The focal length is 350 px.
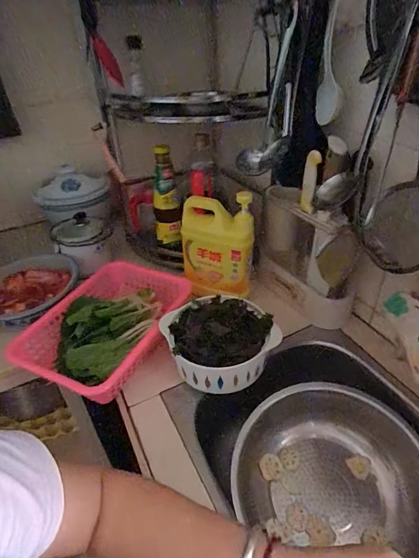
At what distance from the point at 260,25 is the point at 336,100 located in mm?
188

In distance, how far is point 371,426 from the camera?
23.75 inches

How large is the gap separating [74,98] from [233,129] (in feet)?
1.268

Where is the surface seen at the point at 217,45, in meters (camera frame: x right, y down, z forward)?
(0.018, -0.507, 0.770)

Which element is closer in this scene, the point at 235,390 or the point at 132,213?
the point at 235,390

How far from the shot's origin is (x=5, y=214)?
3.395 feet

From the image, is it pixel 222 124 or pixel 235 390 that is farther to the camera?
pixel 222 124

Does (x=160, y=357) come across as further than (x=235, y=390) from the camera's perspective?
Yes

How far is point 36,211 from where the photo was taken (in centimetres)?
103.8

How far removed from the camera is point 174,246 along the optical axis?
90.4 centimetres

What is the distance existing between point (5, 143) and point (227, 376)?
83.5 centimetres

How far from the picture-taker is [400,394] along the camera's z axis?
58.2 centimetres

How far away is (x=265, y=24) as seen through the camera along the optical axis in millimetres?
586

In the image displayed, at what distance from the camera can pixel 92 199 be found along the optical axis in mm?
989

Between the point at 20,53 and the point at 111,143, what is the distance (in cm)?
25.4

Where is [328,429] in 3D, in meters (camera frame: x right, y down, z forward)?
(0.210, 0.265, 0.624)

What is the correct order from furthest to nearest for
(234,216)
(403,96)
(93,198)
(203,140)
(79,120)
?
(93,198)
(79,120)
(203,140)
(234,216)
(403,96)

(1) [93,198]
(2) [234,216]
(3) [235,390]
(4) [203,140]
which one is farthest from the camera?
(1) [93,198]

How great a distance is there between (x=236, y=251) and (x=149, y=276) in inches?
7.80

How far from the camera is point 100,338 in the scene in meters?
0.637

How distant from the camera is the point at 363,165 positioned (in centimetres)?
48.6

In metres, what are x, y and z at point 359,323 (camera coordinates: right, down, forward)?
(0.298, 0.088, 0.704)

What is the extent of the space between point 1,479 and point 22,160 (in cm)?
90.7
